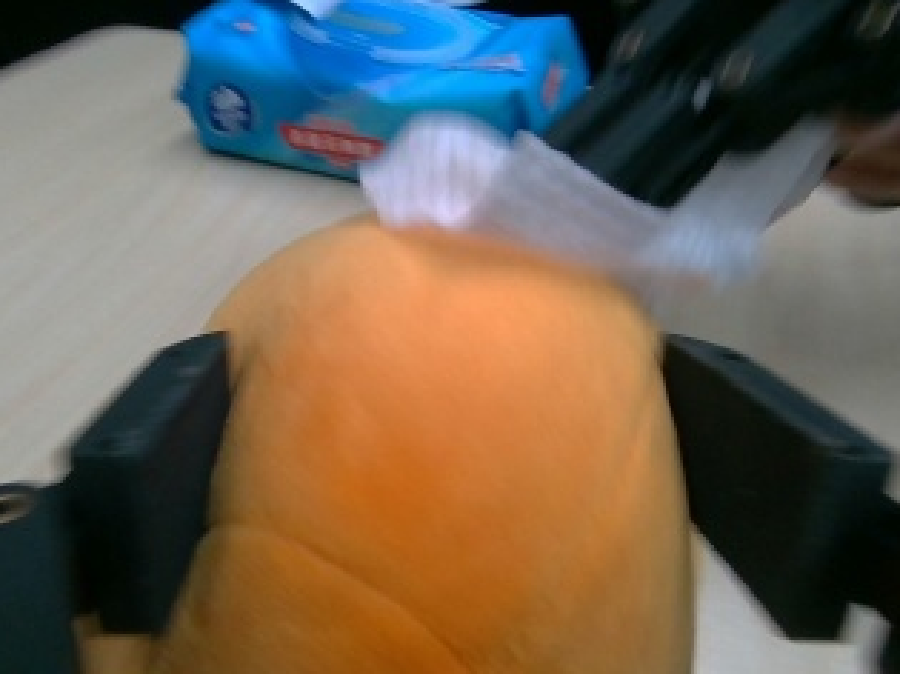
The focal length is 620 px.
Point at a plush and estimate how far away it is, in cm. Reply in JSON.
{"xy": [450, 535], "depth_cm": 7.0}
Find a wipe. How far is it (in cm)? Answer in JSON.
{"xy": [467, 181], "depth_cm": 11.6}
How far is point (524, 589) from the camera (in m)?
0.068
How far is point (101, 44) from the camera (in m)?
0.520
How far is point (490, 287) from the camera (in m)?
0.103
